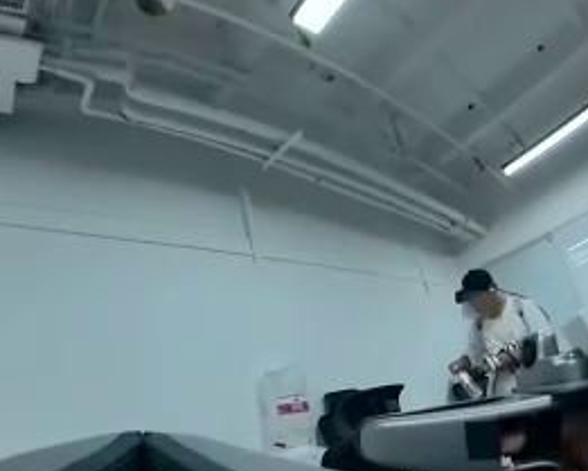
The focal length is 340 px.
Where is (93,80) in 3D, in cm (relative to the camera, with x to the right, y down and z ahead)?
(-106.4, -94.1, 164.4)

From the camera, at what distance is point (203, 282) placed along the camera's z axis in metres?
2.19

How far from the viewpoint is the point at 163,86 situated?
2189 millimetres

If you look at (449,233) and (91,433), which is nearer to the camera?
(91,433)

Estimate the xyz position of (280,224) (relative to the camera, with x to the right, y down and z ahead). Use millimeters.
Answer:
(-111, -97, 3016)

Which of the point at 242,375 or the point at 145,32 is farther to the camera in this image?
the point at 145,32

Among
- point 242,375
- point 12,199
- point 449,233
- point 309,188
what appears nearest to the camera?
point 12,199

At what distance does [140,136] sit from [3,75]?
1165mm

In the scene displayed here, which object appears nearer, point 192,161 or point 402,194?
point 192,161

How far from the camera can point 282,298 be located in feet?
8.57

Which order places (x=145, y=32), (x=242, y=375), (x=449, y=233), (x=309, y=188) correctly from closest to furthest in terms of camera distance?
(x=242, y=375) → (x=145, y=32) → (x=309, y=188) → (x=449, y=233)

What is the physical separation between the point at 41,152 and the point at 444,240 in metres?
5.53

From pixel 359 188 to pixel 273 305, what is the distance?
142.5 cm

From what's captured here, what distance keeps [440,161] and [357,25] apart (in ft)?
7.96

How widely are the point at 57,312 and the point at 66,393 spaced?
43.9 centimetres

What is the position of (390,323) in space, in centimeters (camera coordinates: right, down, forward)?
(97.1, 83.2, 348.9)

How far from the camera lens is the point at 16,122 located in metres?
1.75

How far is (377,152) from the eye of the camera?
13.172ft

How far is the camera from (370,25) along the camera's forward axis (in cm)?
309.1

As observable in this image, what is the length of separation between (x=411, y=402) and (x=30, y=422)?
3187 millimetres

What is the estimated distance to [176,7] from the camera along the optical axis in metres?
2.27

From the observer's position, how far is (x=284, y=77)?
10.931 ft

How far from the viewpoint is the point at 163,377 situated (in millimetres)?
1693
